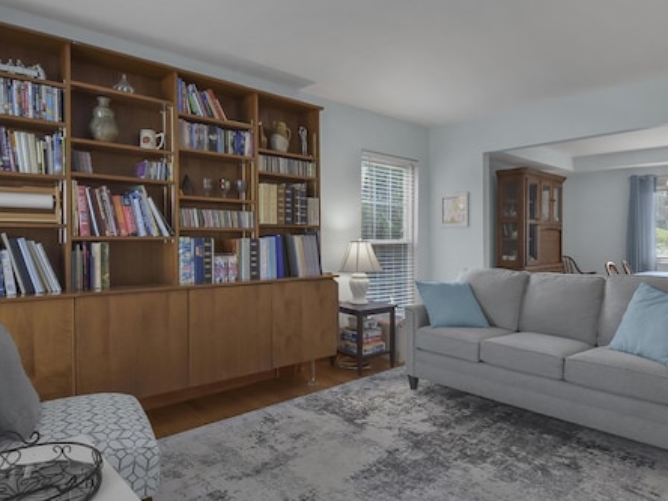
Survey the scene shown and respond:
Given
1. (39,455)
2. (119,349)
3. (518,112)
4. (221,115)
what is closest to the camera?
(39,455)

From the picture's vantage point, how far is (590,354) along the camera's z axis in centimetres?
268

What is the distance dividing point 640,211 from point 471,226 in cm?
341

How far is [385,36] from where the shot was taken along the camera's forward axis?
2999 millimetres

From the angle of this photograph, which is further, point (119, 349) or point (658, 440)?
point (119, 349)

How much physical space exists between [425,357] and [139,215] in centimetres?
222

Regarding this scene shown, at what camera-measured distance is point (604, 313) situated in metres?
3.06

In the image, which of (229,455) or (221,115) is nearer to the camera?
(229,455)

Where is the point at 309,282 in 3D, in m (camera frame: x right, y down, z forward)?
(-0.19, 0.25, 3.79)

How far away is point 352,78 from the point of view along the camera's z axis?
383 cm

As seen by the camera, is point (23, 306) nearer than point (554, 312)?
Yes

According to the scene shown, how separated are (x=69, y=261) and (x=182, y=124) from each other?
1161 millimetres

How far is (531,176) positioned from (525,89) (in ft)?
6.01

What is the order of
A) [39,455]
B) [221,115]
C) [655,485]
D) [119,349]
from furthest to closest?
[221,115], [119,349], [655,485], [39,455]

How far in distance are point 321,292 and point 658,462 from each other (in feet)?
7.95

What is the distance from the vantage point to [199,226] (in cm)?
334

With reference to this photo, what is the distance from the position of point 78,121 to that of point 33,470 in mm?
2421

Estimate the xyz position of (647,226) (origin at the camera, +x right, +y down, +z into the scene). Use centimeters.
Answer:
(460, -36, 668)

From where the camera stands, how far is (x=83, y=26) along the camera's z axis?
297 centimetres

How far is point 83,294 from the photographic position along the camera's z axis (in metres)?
2.72

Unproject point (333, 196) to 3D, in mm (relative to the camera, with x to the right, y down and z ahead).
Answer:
(-2, -528, 4508)

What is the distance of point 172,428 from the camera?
2.99 meters

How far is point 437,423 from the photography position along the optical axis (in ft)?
9.68
